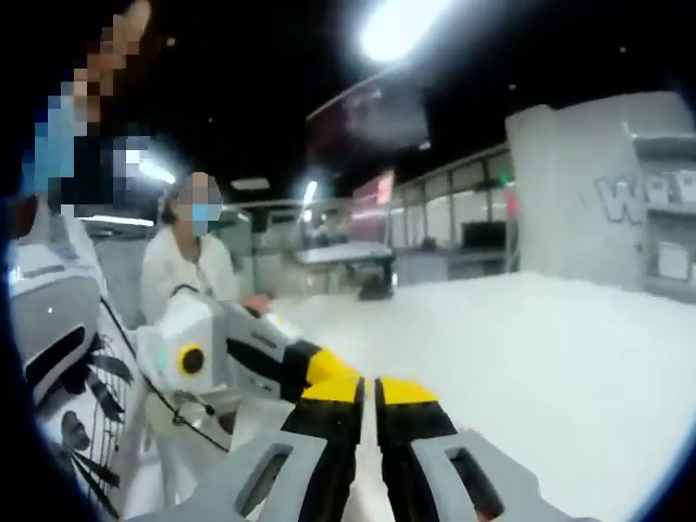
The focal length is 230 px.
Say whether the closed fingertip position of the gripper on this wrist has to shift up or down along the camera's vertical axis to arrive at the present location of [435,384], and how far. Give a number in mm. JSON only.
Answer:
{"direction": "down", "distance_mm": 83}

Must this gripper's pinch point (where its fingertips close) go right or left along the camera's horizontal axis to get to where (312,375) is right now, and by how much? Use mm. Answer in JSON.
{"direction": "left", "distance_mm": 48}

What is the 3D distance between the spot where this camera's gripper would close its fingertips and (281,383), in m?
0.089

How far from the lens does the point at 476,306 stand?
0.543 metres

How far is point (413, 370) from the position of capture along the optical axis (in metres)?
0.283

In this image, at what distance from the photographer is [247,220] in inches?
152.99

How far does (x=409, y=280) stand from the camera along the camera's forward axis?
2763 mm

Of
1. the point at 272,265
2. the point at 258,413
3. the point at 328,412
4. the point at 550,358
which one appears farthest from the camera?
the point at 272,265

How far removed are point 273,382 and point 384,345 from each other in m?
0.233

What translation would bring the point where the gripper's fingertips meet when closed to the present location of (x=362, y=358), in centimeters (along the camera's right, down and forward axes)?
(-1.2, 7.4, 19.5)

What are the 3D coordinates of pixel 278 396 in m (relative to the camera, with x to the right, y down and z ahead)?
(-0.070, 0.104, 0.161)

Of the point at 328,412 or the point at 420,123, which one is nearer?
the point at 328,412

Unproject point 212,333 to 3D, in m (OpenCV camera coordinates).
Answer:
(-0.116, 0.048, 0.145)

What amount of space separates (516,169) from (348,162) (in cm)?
339.5

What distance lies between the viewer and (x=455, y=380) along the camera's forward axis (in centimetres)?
24.8

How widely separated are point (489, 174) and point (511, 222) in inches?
41.15

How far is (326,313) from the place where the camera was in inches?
21.33

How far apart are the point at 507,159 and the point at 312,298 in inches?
159.29

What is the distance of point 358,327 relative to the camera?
44.7cm

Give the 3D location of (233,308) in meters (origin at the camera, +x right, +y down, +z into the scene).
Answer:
(-0.105, 0.030, 0.163)

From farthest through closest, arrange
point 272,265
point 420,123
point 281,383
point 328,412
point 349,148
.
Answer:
point 272,265, point 349,148, point 420,123, point 281,383, point 328,412

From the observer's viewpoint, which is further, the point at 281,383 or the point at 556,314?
the point at 556,314

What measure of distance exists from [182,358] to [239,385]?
7.2 centimetres

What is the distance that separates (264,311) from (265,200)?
454.8 cm

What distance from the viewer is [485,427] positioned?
0.517ft

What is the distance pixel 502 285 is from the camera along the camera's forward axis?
760 millimetres

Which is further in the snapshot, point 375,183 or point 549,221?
point 549,221
